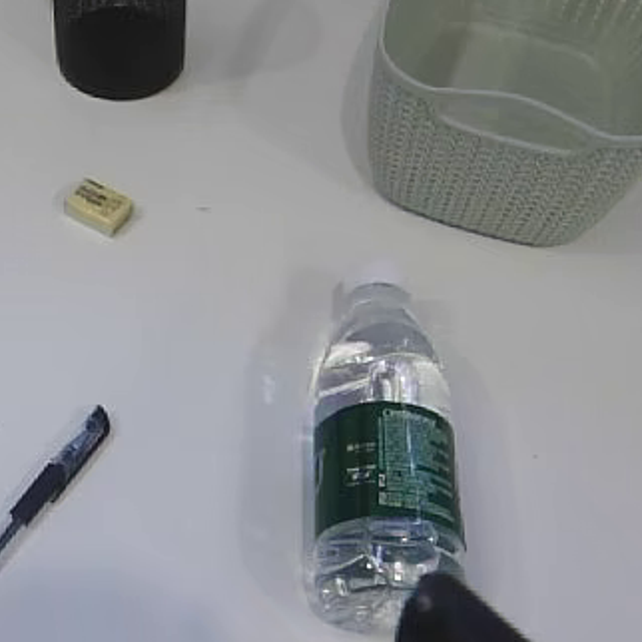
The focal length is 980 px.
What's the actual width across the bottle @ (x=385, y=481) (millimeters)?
About 56 millimeters across.

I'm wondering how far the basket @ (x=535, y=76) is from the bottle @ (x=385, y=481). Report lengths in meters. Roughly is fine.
0.35 meters or so.

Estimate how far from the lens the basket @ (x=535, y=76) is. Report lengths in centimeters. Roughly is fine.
It's 61 centimeters away.

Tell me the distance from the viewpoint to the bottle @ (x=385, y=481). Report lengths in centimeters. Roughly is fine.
39 centimeters, roughly.

